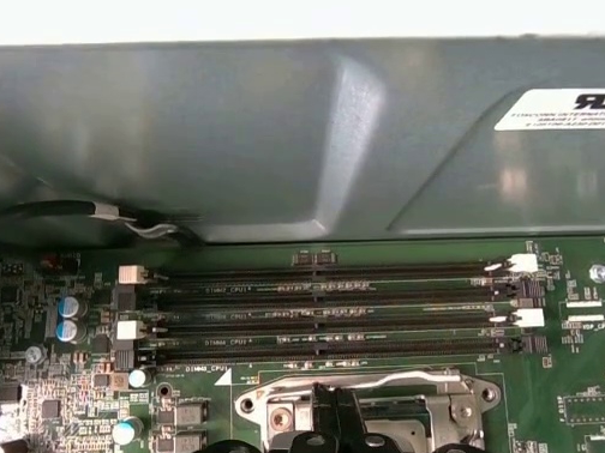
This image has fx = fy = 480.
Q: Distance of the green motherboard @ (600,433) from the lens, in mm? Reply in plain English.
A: The green motherboard @ (600,433) has a depth from the camera of 182 mm.
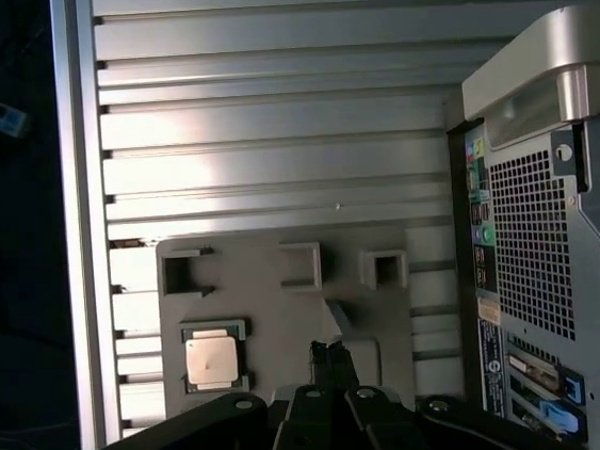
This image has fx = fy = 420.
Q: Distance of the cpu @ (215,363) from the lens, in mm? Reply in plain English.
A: The cpu @ (215,363) has a depth from the camera of 352 mm.
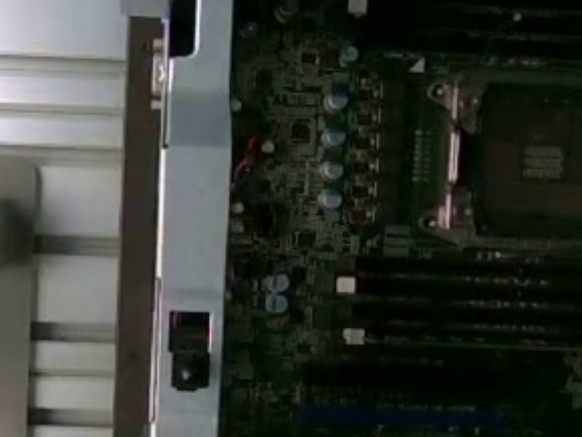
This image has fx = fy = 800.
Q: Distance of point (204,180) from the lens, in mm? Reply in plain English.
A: Point (204,180) has a depth from the camera of 194 mm.
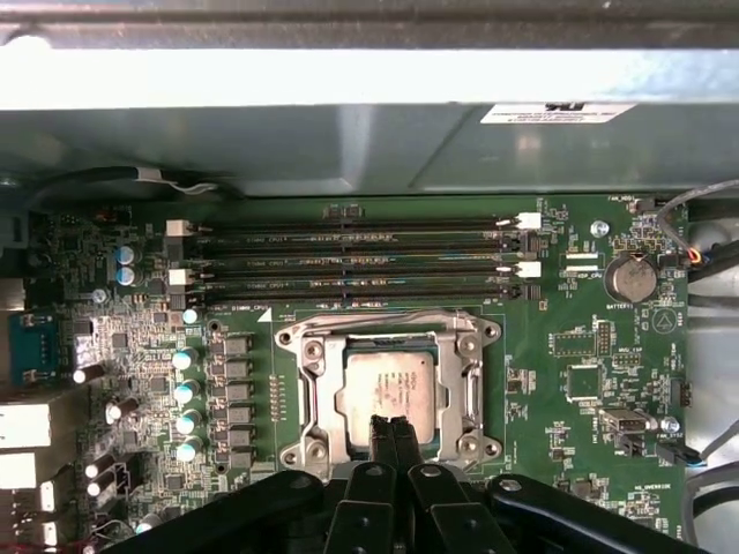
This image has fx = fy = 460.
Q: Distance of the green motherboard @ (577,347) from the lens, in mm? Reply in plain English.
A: The green motherboard @ (577,347) has a depth from the camera of 218 mm.
